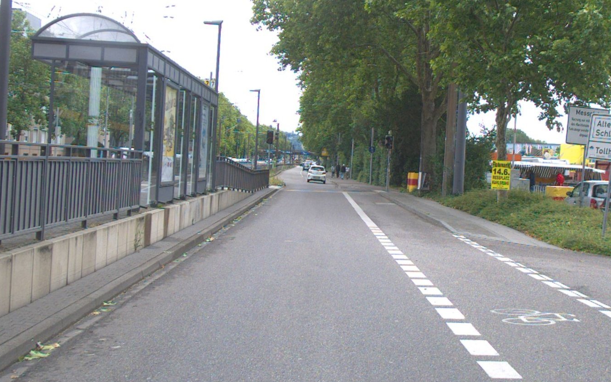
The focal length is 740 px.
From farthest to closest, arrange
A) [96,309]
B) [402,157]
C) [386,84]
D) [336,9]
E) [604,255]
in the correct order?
[402,157] > [386,84] > [336,9] > [604,255] > [96,309]

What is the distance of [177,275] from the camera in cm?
1013

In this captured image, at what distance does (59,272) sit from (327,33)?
1127 inches

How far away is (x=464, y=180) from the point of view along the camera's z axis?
3331 cm

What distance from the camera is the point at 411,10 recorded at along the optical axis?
26.8m

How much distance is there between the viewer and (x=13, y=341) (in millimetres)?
5837

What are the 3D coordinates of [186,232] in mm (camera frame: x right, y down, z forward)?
(-2327, 777, 14661)

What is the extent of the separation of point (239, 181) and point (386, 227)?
30.0ft

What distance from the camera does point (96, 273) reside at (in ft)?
29.6

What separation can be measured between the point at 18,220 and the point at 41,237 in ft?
2.21

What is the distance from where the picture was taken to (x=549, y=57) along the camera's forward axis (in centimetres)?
2017

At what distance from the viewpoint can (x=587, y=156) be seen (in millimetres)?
16196

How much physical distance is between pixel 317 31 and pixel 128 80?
75.5ft

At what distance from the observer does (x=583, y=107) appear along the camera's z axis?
76.2 feet

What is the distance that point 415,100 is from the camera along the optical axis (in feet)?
152

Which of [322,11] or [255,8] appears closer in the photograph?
[322,11]

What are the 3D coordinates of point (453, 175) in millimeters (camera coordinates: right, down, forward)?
(6742, -663, 33395)

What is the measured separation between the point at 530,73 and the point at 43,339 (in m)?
17.4

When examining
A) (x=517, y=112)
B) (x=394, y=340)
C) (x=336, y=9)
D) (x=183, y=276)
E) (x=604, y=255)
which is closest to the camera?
(x=394, y=340)

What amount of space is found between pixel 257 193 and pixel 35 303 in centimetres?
2584

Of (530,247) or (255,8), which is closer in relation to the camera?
(530,247)

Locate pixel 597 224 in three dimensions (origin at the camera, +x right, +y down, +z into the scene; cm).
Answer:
(705, 78, 1747)

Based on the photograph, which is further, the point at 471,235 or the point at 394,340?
the point at 471,235
